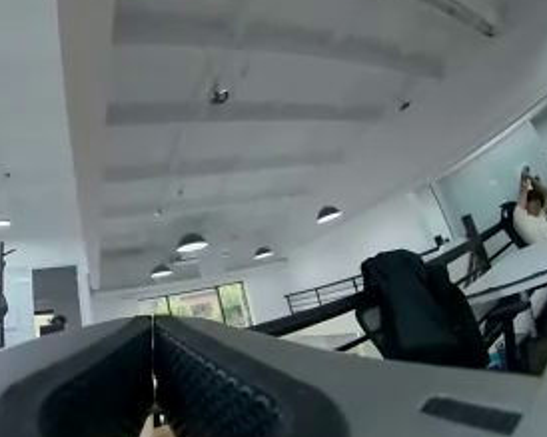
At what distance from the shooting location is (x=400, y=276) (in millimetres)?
1732

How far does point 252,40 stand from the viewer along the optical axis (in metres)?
3.14

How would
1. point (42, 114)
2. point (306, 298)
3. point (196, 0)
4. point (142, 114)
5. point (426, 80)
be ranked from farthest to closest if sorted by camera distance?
point (306, 298)
point (426, 80)
point (142, 114)
point (42, 114)
point (196, 0)

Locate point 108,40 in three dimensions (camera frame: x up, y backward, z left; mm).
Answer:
(740, -973, 630)

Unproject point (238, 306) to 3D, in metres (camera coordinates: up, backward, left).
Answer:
(-2.499, -8.649, 0.895)

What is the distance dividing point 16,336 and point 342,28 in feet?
23.42

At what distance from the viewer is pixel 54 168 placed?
12.717ft

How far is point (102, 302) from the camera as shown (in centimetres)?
692.3

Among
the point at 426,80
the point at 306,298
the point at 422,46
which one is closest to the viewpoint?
the point at 422,46

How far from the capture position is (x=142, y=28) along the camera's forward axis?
92.94 inches

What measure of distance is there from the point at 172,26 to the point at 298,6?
4.629ft

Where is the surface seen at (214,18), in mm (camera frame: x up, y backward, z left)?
(2027, -2666, 468)

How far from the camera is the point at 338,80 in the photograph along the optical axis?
459.8 centimetres

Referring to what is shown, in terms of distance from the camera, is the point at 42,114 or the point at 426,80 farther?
the point at 426,80

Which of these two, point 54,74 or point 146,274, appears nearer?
point 54,74

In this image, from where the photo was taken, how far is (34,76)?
2.27 metres

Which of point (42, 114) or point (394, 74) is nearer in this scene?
point (42, 114)

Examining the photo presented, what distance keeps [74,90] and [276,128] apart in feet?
13.90

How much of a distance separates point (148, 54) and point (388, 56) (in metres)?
3.67

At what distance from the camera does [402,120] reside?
6.45 meters

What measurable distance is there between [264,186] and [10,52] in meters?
5.63

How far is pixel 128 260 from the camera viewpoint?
7227mm

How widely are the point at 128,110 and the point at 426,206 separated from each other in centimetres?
696.4
